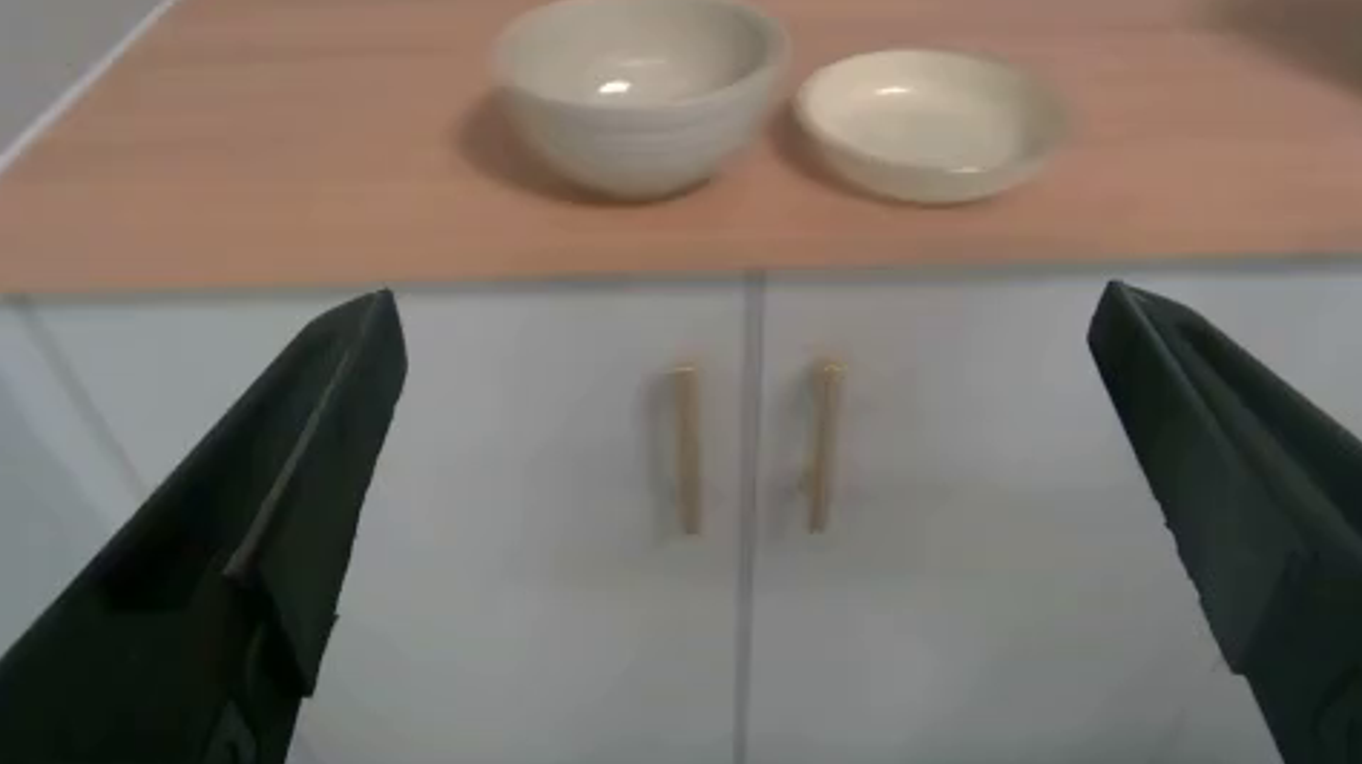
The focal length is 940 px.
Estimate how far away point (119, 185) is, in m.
0.47
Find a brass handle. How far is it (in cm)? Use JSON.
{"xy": [831, 369], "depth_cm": 50.1}
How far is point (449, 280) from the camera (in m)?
0.45
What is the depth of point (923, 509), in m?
0.61
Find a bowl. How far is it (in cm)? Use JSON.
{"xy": [639, 73], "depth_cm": 50.7}
